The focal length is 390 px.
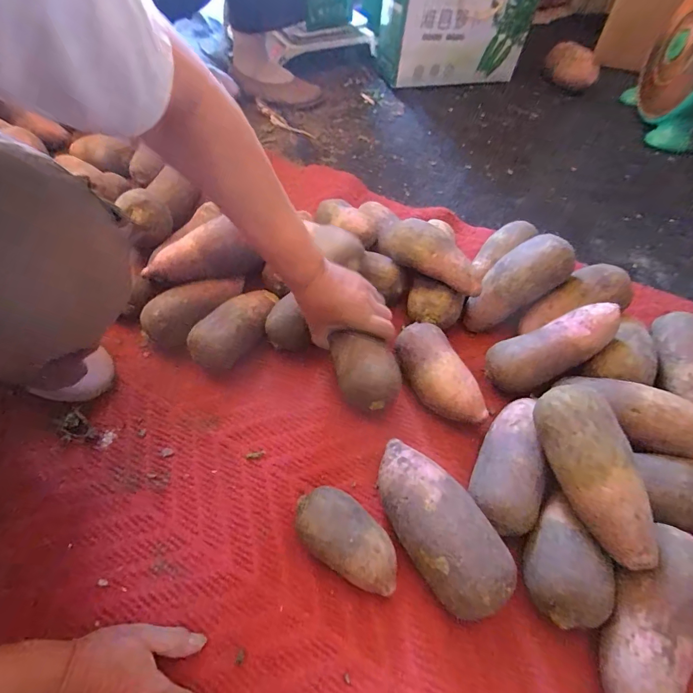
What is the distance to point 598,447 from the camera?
1.138 ft

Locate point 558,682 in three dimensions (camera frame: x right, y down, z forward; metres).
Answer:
(0.187, 0.297, 0.343)

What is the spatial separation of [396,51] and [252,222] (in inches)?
34.16

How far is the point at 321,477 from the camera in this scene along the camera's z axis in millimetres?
449

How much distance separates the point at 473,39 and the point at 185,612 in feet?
3.939

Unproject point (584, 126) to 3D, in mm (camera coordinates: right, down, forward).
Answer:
(572, -528, 934)

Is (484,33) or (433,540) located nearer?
(433,540)

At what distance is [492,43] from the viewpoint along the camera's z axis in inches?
36.57

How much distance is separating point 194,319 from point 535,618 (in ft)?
1.664

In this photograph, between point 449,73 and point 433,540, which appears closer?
point 433,540

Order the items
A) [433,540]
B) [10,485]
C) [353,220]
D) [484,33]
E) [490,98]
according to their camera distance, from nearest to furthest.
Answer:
[433,540], [10,485], [353,220], [484,33], [490,98]

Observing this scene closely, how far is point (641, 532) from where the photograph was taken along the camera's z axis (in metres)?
0.322

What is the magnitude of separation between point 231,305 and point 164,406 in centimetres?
15.6

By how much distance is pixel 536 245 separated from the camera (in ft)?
1.666

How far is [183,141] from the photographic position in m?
0.312

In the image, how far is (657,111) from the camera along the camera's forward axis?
35.29 inches

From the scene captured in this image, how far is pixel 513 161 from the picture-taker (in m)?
0.829

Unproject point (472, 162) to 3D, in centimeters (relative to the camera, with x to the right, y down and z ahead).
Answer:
(26.8, -39.1, 82.5)

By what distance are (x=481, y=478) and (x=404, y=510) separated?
88 millimetres

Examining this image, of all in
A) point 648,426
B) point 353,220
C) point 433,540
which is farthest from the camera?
point 353,220

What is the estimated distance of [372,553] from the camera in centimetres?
35.5

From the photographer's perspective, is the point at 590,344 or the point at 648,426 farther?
the point at 590,344

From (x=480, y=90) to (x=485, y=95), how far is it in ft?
0.094
